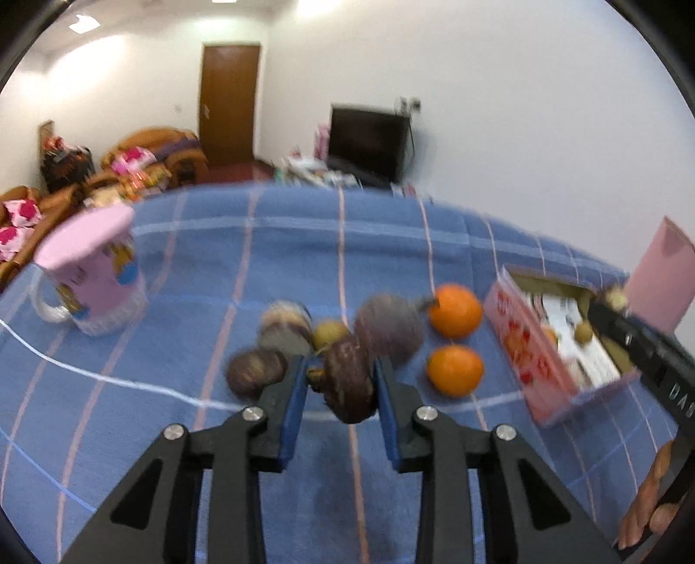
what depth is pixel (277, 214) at 0.25 m
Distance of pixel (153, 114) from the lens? 2.33 m
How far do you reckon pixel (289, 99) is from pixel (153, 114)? 1.99 m
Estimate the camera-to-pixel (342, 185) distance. 1.57 m
